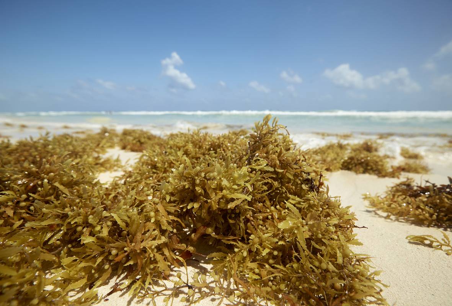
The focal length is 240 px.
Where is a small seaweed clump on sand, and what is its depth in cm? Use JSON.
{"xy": [352, 158], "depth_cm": 97.6}
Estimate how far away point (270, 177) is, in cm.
51.6
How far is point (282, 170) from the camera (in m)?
0.501
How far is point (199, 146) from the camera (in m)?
0.666
